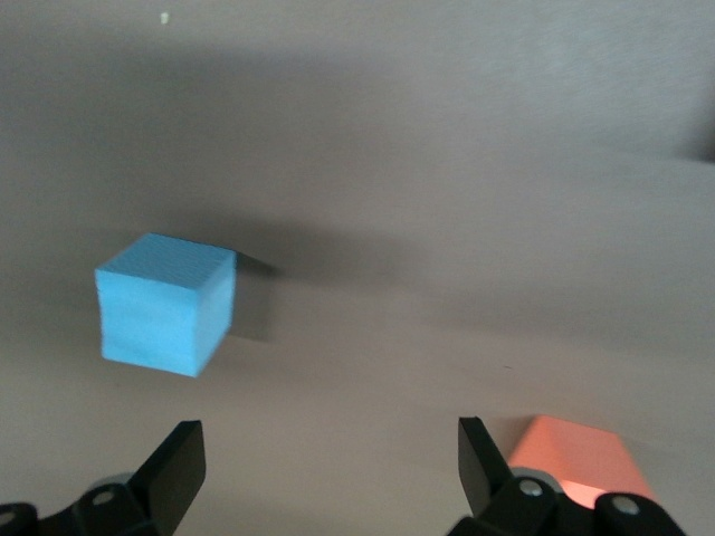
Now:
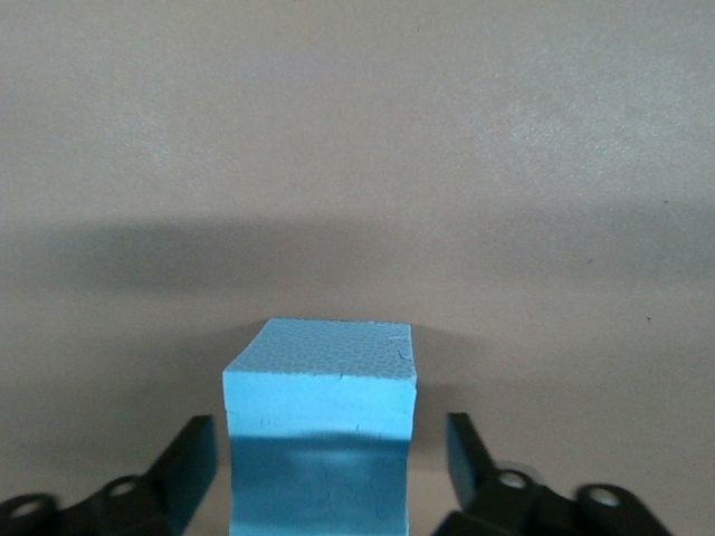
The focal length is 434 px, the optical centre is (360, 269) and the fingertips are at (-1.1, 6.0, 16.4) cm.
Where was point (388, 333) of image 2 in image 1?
[213, 256]
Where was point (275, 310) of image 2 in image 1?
[153, 224]
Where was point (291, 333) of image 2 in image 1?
[152, 246]
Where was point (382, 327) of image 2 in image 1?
[214, 251]
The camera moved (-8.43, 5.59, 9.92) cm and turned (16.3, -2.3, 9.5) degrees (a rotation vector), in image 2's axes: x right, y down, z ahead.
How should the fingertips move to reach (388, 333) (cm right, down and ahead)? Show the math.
Same point in image 1: (213, 256)
Lens distortion: small
Corrected for the turn = (213, 256) rotated by (-16.3, 2.3, -9.5) degrees = (237, 405)
Shift in x = 237 - 388 = -151 px
Pixels from centre = 237 - 360 = -123 px
Depth = (focal length * move right - pixels from centre * move ahead) / shift = (434 * (-8.43) - (-123) * 9.92) / (-151) = (-3658.62 - (-1220.16)) / (-151) = -2438.46 / (-151) = 16.1 cm
Right of the camera = (x - centre x) * depth / focal length = (388 - 360) * 16.1 / 434 = 1.0 cm
Down from the camera = (y - centre y) * depth / focal length = (333 - 269) * 16.1 / 434 = 2.4 cm
From the fingertips = (right, down, depth) - fingertips = (1.0, 2.4, 16.1) - (-1.1, 6.0, 16.4) = (2.1, -3.6, -0.3) cm
Between the fingers? no
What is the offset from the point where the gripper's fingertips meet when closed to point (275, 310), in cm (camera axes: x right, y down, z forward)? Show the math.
Same point in image 1: (153, 224)
Lens distortion: small
Corrected for the turn = (153, 224) rotated by (-16.3, 2.3, -9.5) degrees = (175, 382)
Shift in x = 175 - 275 = -100 px
Pixels from centre = 175 - 360 = -185 px
Depth = (focal length * move right - pixels from centre * move ahead) / shift = (434 * (-8.43) - (-185) * 9.92) / (-100) = (-3658.62 - (-1835.2)) / (-100) = -1823.42 / (-100) = 18.2 cm
Right of the camera = (x - centre x) * depth / focal length = (275 - 360) * 18.2 / 434 = -3.6 cm
Down from the camera = (y - centre y) * depth / focal length = (310 - 269) * 18.2 / 434 = 1.7 cm
From the fingertips = (right, down, depth) - fingertips = (-3.6, 1.7, 18.2) - (-1.1, 6.0, 16.4) = (-2.5, -4.3, 1.8) cm
Between the fingers? no
